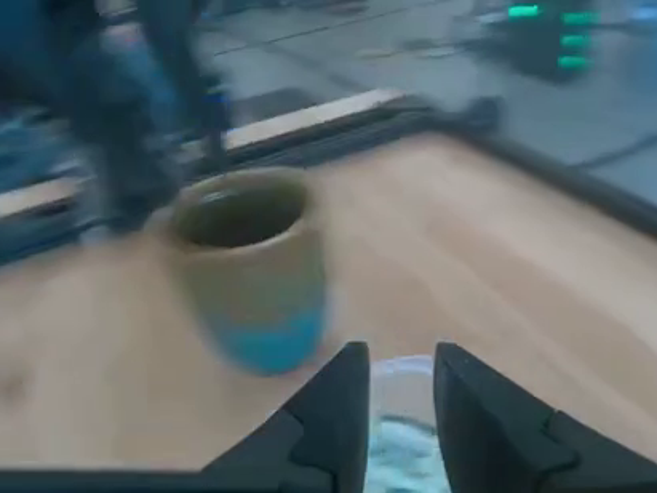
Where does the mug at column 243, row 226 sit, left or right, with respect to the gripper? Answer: Left
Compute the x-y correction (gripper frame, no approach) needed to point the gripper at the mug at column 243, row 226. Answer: 86 mm left, 28 mm down
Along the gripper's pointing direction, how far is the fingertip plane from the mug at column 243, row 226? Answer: 243 mm
